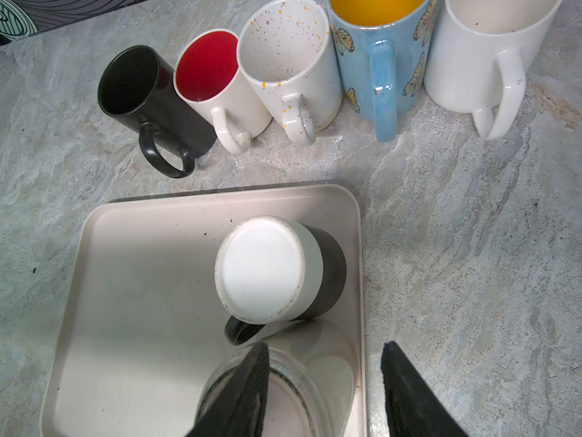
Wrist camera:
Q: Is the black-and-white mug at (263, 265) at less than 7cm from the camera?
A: no
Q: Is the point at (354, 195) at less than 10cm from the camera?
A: no
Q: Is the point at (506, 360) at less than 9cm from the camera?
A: no
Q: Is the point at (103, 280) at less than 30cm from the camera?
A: no
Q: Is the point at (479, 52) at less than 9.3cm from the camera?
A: no
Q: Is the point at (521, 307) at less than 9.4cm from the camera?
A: no
